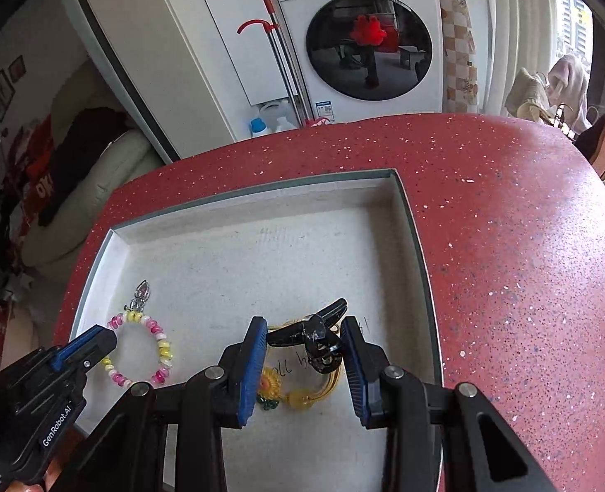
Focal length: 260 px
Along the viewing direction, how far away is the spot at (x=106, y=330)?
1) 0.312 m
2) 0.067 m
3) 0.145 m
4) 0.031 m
3
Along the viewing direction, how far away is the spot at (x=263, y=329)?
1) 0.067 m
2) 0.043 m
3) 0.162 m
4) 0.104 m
4
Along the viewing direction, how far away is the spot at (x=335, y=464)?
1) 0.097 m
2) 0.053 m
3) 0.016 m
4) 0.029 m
1
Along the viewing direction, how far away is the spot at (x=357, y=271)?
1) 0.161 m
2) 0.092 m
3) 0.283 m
1
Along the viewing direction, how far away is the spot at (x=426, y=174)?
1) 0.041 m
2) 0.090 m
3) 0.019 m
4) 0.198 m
4
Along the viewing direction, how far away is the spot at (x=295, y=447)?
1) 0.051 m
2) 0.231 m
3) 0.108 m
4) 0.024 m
3
